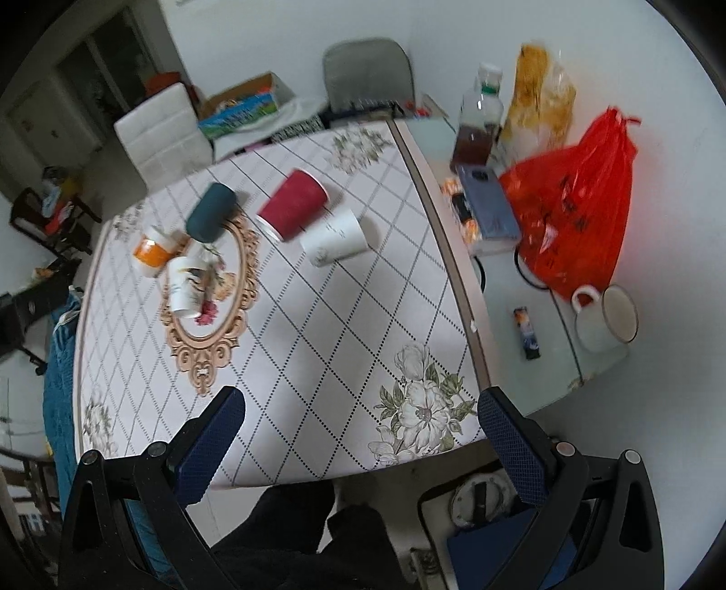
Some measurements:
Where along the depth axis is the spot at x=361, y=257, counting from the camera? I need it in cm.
43.9 cm

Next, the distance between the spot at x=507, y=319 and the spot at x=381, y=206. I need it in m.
0.288 m

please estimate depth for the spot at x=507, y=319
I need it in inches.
15.4 in

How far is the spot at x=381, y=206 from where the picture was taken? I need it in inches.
18.7 in

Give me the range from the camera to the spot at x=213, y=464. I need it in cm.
7.7 cm

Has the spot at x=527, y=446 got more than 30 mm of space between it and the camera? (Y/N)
Y

